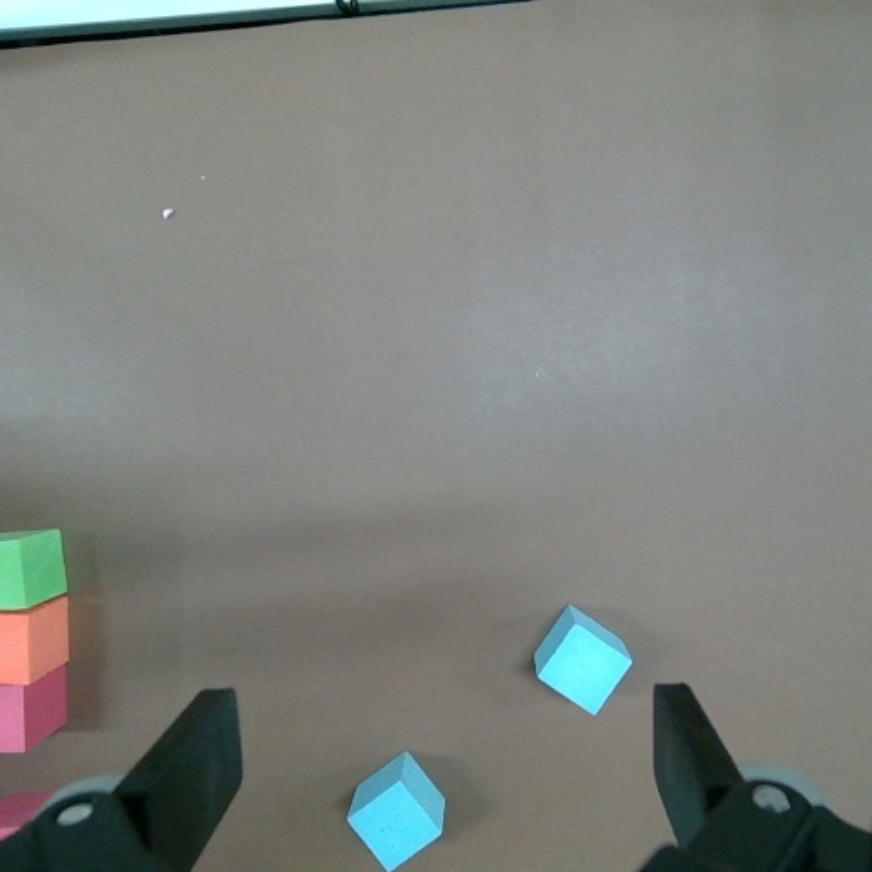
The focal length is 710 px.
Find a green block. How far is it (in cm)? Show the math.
Pixel: (4, 571)
Edges: (4, 533), (13, 608)
Size in the image = √((13 - 4)² + (608 - 533)²) = 76 px
Actual size ≈ 6.5 cm
Depth = focal length · actual size / size in the image = 710 · 6.5 / 76 = 60.7 cm
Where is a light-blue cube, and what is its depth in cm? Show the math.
Pixel: (400, 807)
Edges: (362, 839), (433, 783)
Size in the image = √((433 - 362)² + (839 - 783)²) = 90 px
Actual size ≈ 7.6 cm
Depth = focal length · actual size / size in the image = 710 · 7.6 / 90 = 60.0 cm
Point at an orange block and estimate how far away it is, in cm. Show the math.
Pixel: (8, 645)
Edges: (14, 613), (14, 683)
Size in the image = 683 - 613 = 70 px
Actual size ≈ 6.2 cm
Depth = focal length · actual size / size in the image = 710 · 6.2 / 70 = 62.9 cm
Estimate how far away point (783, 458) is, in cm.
64.9
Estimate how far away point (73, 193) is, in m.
0.638
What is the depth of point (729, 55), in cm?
63.2
